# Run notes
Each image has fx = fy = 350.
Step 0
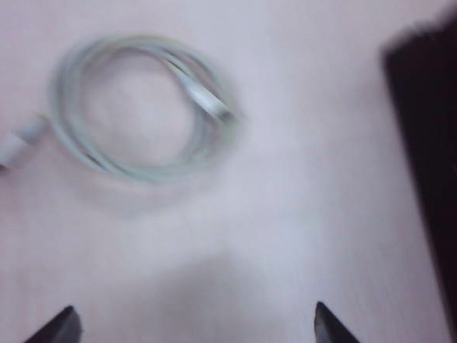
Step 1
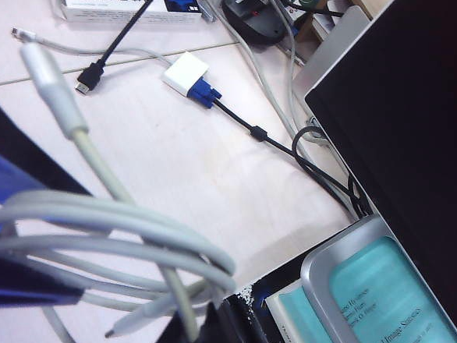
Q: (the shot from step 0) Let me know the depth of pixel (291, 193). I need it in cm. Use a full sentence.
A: The range from the camera to pixel (291, 193) is 18.2 cm.
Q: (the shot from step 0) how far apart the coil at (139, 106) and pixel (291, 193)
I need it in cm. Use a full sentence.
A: As the crow flies, the coil at (139, 106) to pixel (291, 193) is 8.9 cm.
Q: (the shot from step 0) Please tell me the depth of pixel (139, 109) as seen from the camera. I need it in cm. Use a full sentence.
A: The camera depth at pixel (139, 109) is 17.8 cm.
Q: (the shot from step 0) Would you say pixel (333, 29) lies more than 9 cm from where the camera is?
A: yes
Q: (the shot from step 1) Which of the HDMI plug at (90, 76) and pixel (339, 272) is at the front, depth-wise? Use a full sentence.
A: Of pixel (339, 272) and the HDMI plug at (90, 76), the one nearer the lens is pixel (339, 272).
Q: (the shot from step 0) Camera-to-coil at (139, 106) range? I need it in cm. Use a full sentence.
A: Along the camera's viewing axis, the coil at (139, 106) is 17.8 cm out.
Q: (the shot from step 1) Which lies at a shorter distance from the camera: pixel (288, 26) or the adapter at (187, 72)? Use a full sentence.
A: Of pixel (288, 26) and the adapter at (187, 72), the camera is closer to the adapter at (187, 72).
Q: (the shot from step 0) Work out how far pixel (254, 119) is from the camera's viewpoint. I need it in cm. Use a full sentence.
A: The range from the camera to pixel (254, 119) is 18.5 cm.
